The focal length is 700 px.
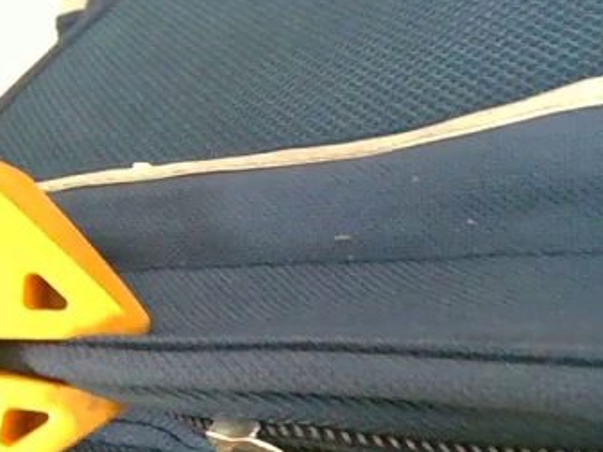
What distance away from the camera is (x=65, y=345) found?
0.286ft

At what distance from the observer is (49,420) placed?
0.269 ft

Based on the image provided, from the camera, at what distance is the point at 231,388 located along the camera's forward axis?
87 millimetres

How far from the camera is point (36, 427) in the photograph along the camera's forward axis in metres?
0.083

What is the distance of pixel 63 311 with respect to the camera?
0.290ft

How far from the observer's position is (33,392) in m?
0.081

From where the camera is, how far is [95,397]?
0.089 metres

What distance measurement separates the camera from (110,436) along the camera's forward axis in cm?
11.1
